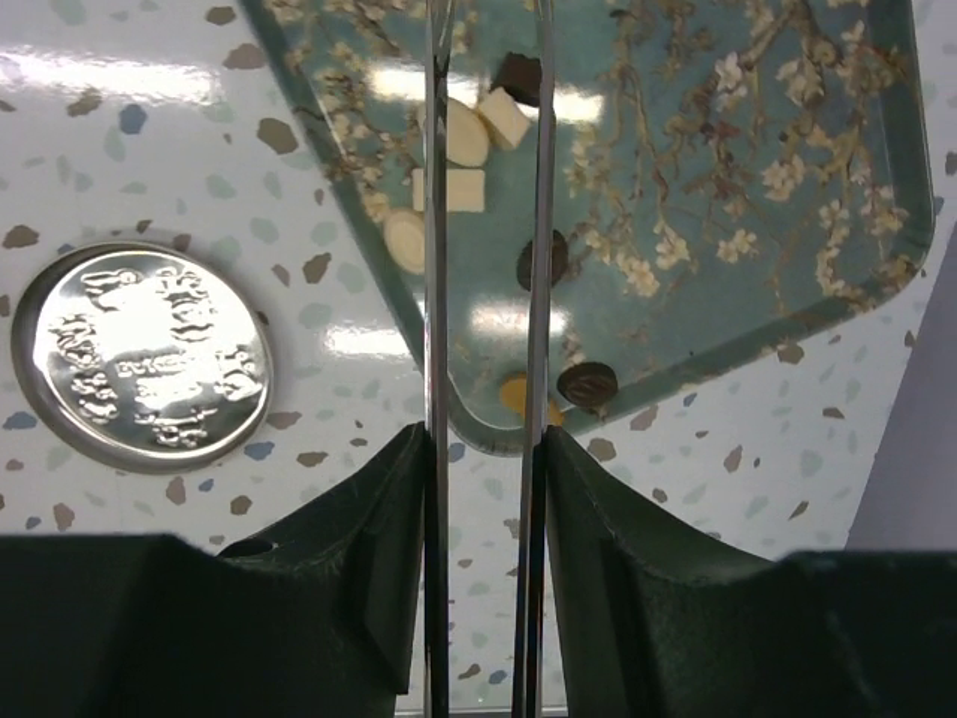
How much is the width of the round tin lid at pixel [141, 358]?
13.9 cm
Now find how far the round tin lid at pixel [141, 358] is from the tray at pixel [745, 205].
35.7 cm
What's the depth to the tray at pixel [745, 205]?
33.6 cm
